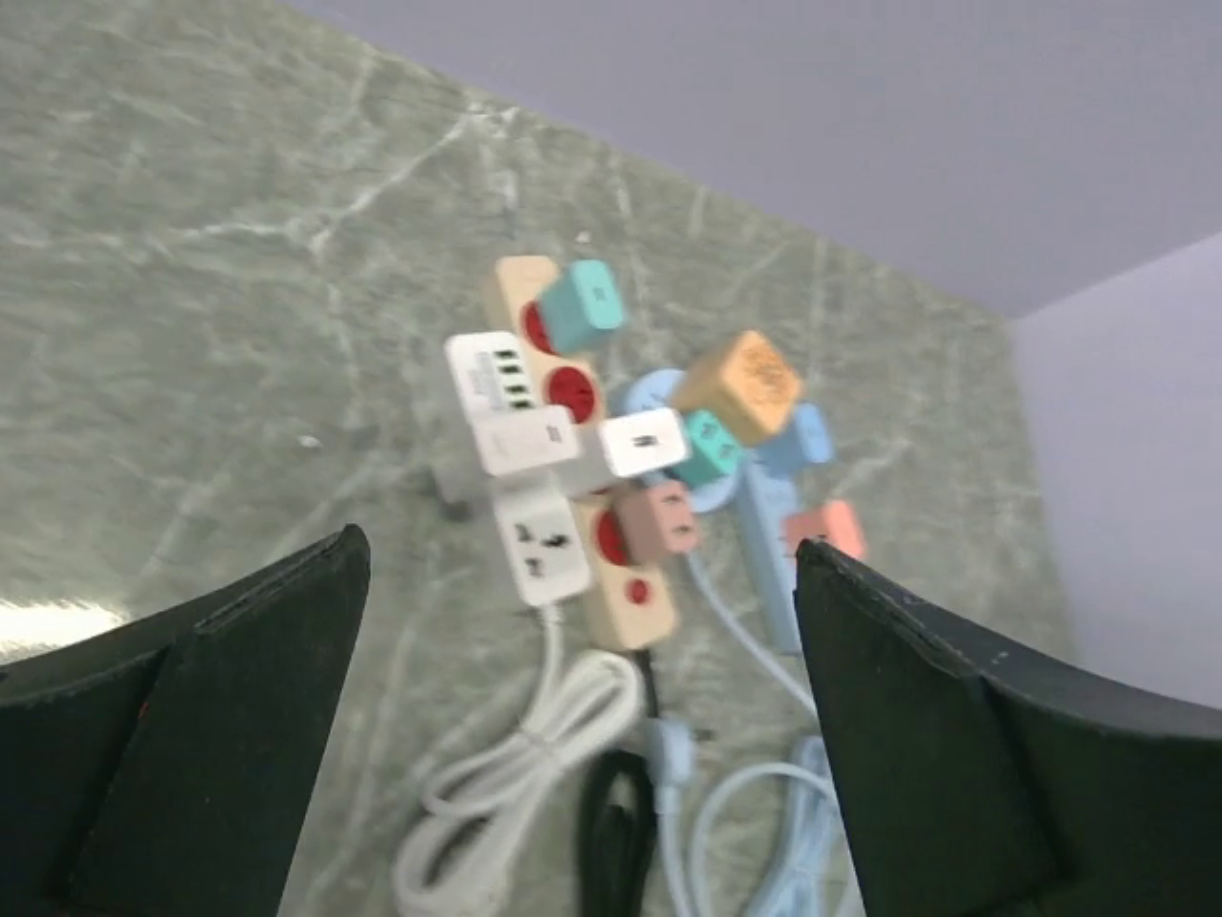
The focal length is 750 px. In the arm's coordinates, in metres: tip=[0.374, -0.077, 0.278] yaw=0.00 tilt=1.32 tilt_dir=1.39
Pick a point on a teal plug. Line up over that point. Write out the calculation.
Teal plug: pixel (715, 447)
Going straight down, the gripper lands at: (281, 667)
Gap right in the picture ≈ 0.209 m
Gap up in the picture ≈ 0.137 m
Picture right, in the arm's axes = (cos(yaw), sin(yaw)) = (cos(0.00), sin(0.00)) = (1.000, 0.000)
Picture up, in the arm's axes = (-sin(yaw), cos(yaw)) = (0.000, 1.000)
Move = gap right × picture right + gap up × picture up = 0.209 × (1.000, 0.000) + 0.137 × (0.000, 1.000) = (0.209, 0.137) m
New position = tip + move = (0.374, -0.077) + (0.209, 0.137) = (0.583, 0.060) m
Distance to move = √(0.209² + 0.137²) = 0.250 m
Lined up before the move (within 0.02 m)? 0.250 ≥ 0.02, so no
